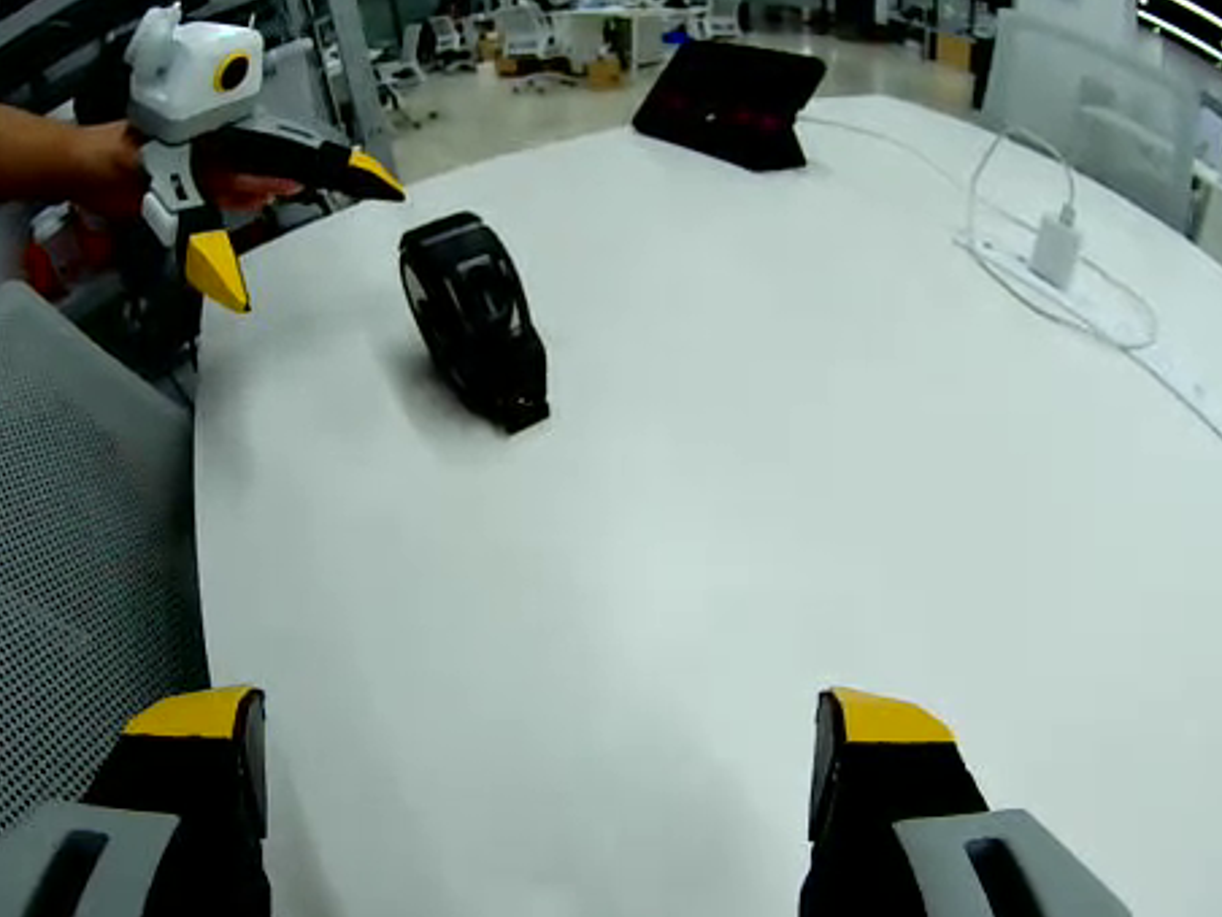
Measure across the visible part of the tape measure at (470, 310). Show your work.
Real size ≈ 10.8 cm
Endpoints: (439, 221), (512, 430)
Apparent size = √((512 − 439)² + (430 − 221)²) = 221 px
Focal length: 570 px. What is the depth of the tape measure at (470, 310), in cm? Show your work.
Distance from the camera = focal length × real size / apparent size = 570 × 10.8 / 221 = 27.9 cm
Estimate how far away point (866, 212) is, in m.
0.424
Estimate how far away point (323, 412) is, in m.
0.305
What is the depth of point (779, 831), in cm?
13.4
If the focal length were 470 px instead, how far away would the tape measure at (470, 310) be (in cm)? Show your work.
Distance from the camera = focal length × real size / apparent size = 470 × 10.8 / 221 = 23.0 cm
